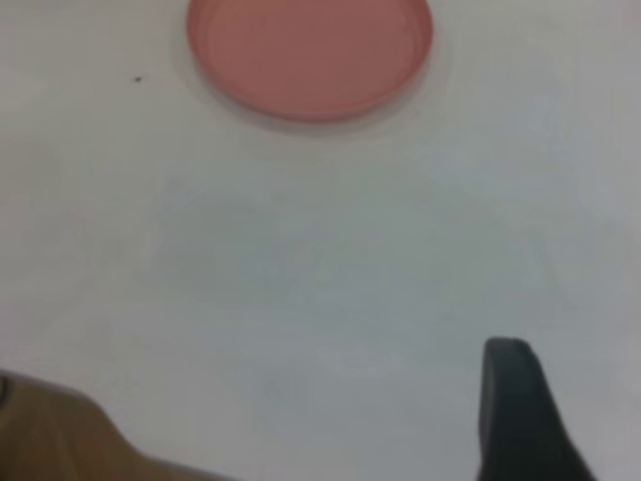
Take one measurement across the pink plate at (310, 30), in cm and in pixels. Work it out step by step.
Actual size ≈ 20.2 cm
Edge pixels: (187, 32), (432, 32)
Apparent size = 432 − 187 = 245 px
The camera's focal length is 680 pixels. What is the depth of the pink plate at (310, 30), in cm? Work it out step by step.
Distance from the camera = focal length × actual size / apparent size = 680 × 20.2 / 245 = 56.1 cm
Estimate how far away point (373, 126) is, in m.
0.531
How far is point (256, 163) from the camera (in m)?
0.508
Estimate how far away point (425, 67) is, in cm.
56.7
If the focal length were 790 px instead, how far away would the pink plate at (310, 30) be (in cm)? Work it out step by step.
Distance from the camera = focal length × actual size / apparent size = 790 × 20.2 / 245 = 65.1 cm
